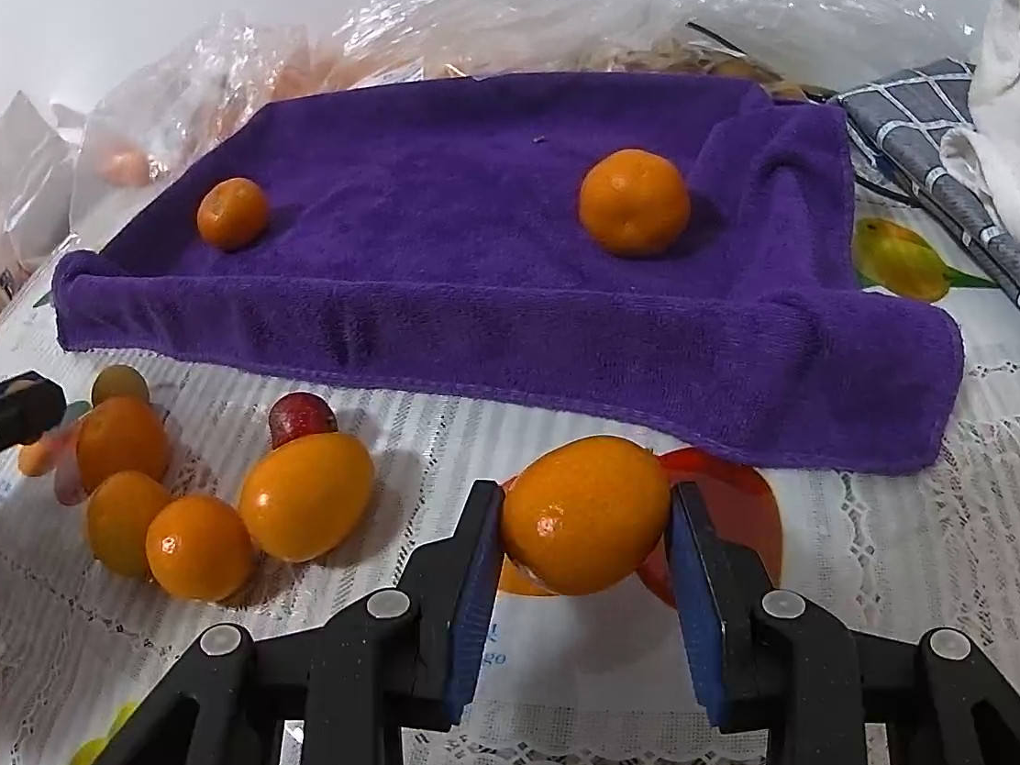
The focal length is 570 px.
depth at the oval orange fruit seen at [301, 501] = 0.129 meters
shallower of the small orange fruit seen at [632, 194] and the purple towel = the small orange fruit
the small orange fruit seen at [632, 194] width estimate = 0.042 meters
